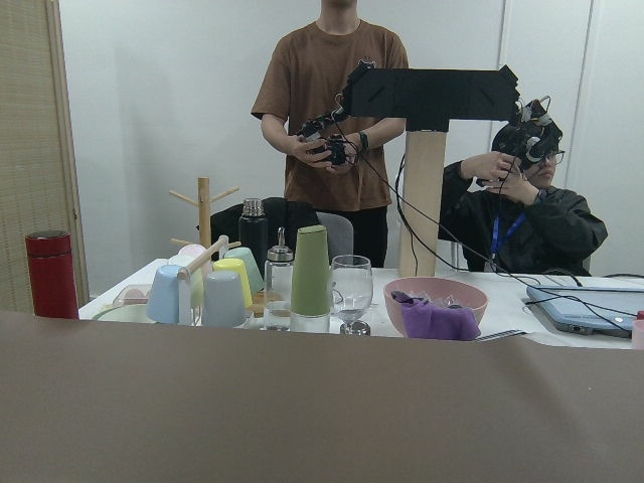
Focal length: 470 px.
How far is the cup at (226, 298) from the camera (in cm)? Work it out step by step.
Actual size: about 6.3 cm
Edge pixels: (204, 298), (244, 298)
Size in pixels = 244 - 204 = 40 px
Distance = focal length * actual size / size in pixels = 470 * 6.3 / 40 = 74.0 cm
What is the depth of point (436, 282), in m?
0.99
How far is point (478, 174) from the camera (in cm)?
135.9
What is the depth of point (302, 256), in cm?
78.6
